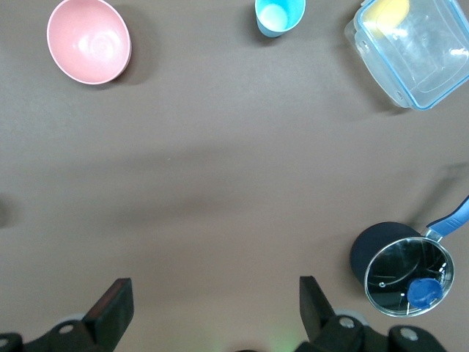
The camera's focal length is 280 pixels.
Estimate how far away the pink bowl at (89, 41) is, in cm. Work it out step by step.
Actual span ≈ 13.5 cm
Edges: (47, 42), (130, 42)
Span in pixels = 130 - 47 = 83 px
Distance = focal length × actual span / span in pixels = 280 × 13.5 / 83 = 45.5 cm
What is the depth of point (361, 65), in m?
0.523
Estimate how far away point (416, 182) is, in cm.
57.7
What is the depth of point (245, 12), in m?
0.501
